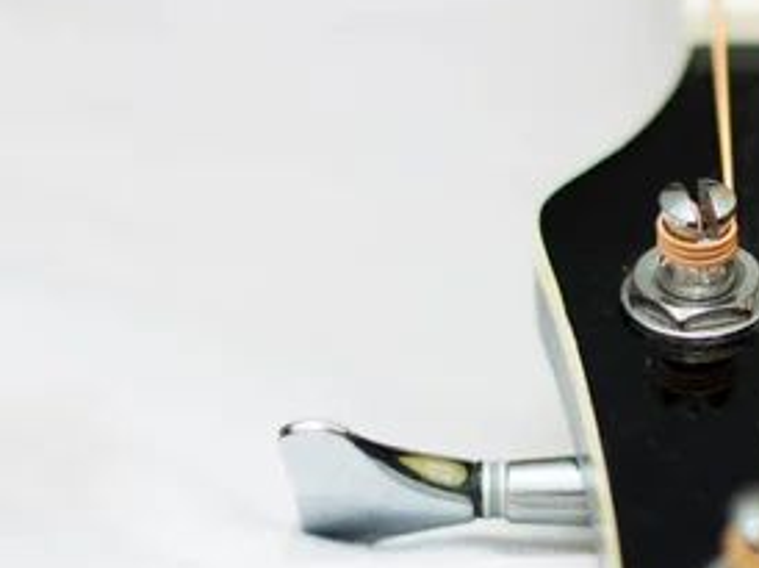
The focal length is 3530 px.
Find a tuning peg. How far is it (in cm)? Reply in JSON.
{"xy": [419, 486], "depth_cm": 40.7}
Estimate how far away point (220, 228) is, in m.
0.513
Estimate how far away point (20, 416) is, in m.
0.465
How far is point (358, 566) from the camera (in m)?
0.437
